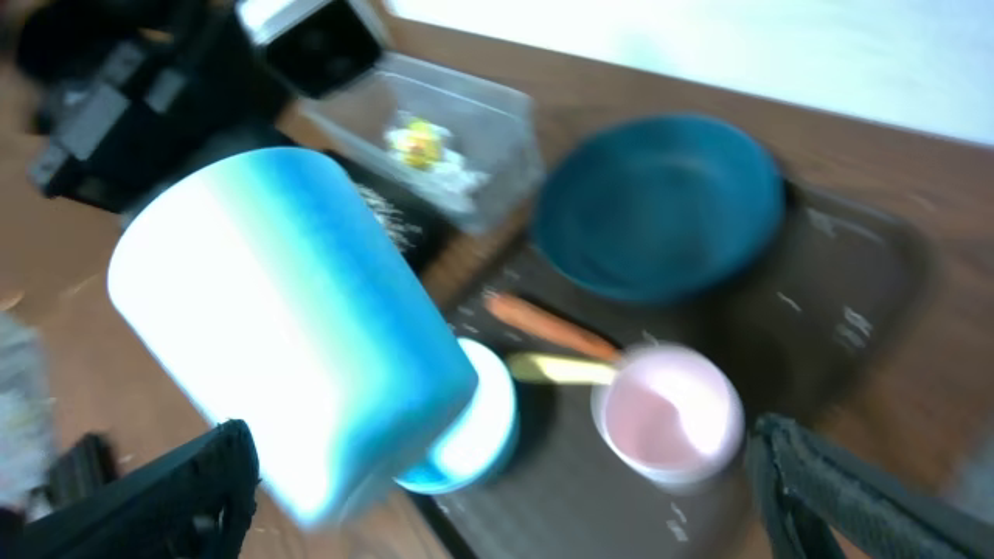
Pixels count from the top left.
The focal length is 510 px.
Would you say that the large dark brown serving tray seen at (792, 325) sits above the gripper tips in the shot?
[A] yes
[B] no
A
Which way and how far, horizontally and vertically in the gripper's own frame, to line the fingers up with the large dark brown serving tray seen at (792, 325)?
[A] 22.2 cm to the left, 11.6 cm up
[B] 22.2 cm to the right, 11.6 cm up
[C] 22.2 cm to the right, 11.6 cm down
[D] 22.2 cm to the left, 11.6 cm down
C
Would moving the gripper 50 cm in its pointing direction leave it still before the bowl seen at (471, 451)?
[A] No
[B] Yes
A
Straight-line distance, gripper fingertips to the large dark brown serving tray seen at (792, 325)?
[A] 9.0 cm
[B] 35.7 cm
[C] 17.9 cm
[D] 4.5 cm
B
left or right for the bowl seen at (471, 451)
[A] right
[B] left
B
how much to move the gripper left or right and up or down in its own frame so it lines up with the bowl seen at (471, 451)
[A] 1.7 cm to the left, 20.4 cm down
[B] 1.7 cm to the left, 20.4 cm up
A
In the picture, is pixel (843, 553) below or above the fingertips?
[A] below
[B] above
A
